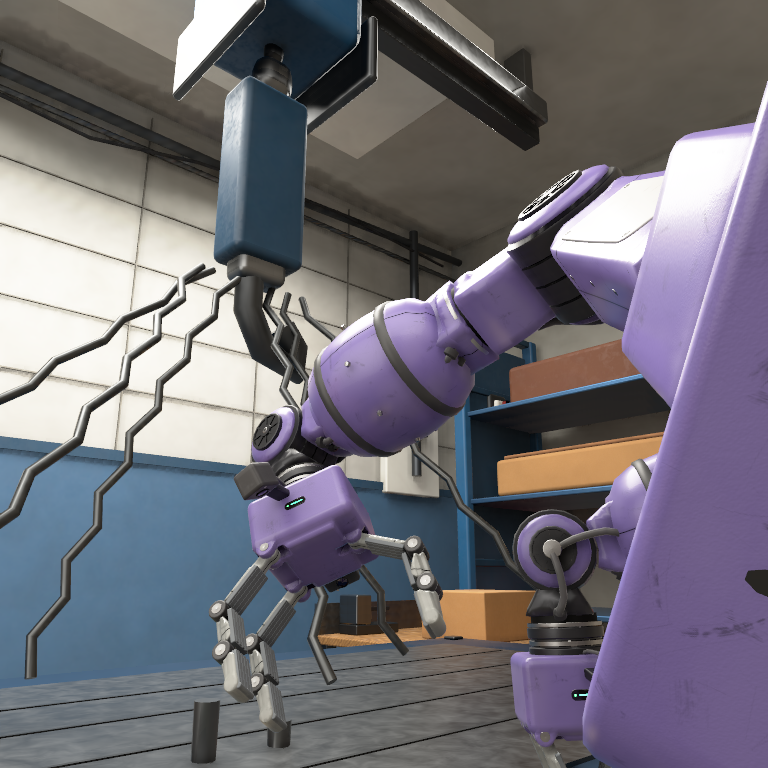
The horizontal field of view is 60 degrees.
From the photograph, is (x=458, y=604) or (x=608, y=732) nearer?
(x=608, y=732)

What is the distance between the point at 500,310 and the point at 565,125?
4.570 m

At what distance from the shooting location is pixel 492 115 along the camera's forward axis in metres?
3.616

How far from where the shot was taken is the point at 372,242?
566.4cm

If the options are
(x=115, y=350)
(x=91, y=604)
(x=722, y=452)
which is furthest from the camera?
(x=115, y=350)

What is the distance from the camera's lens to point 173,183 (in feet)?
14.607

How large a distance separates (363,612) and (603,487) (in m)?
1.595

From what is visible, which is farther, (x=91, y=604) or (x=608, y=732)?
(x=91, y=604)

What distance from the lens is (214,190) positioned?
4666 mm

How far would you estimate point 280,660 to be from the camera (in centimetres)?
237.8

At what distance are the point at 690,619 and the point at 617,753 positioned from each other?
0.033 m

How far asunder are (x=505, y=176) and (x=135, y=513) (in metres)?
3.614

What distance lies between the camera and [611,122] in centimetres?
456.2

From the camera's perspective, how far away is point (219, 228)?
2322 millimetres

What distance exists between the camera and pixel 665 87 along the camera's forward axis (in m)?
4.233

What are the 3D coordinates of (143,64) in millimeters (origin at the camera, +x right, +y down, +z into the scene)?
(-1461, -1941, 4045)

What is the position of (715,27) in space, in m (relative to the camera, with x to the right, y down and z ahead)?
(1.876, -2.018, 3.767)

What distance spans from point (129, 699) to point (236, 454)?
2.758 m

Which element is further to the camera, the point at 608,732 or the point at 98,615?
the point at 98,615

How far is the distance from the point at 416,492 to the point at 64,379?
272.7 cm

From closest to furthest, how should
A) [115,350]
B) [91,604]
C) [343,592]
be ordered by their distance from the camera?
[91,604] → [115,350] → [343,592]

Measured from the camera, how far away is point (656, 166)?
4.932 metres

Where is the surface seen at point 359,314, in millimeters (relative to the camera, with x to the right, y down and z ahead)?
(-198, -562, 5386)
